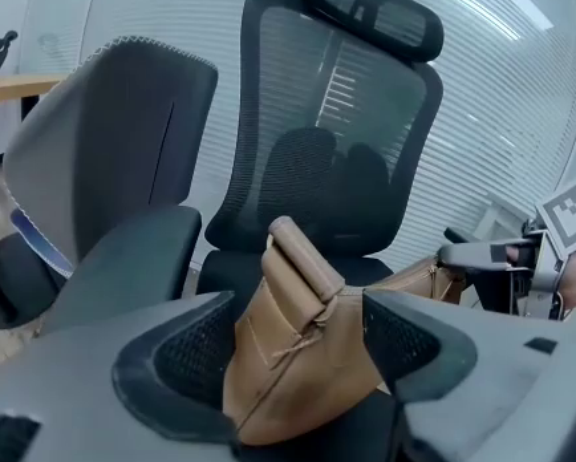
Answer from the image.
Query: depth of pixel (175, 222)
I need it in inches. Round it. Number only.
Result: 8
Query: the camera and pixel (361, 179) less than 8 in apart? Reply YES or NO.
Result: NO
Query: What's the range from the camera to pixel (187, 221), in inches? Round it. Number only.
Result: 8
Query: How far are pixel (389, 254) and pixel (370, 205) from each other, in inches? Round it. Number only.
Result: 12
